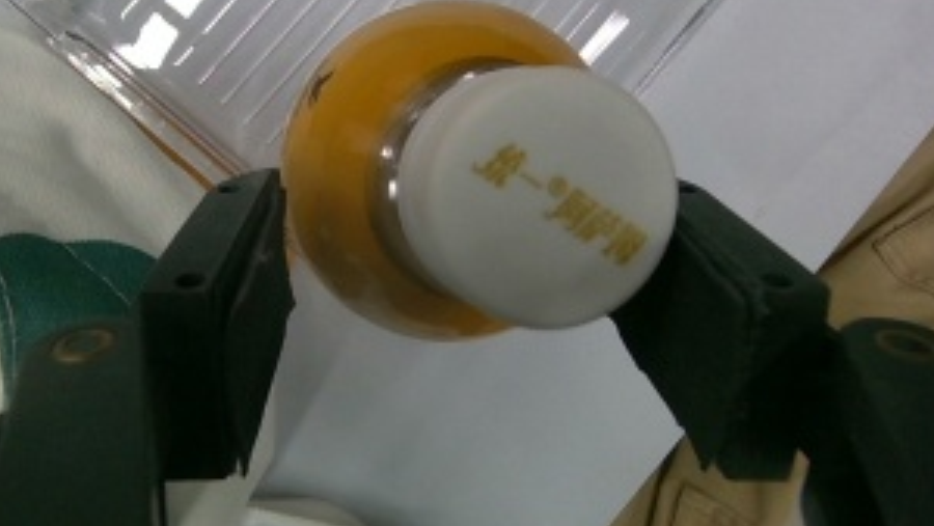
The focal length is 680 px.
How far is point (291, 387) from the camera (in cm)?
24.6
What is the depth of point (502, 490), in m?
0.264
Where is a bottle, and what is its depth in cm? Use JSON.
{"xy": [481, 172], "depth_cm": 7.2}
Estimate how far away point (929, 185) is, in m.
0.370
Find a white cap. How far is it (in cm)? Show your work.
Location: (537, 172)
Endpoints: (537, 66), (537, 325)
Size in pixels = 325 - 66 = 259 px
Real size ~ 2.9 cm
Distance from the camera = focal length * real size / size in pixels = 680 * 2.9 / 259 = 7.6 cm
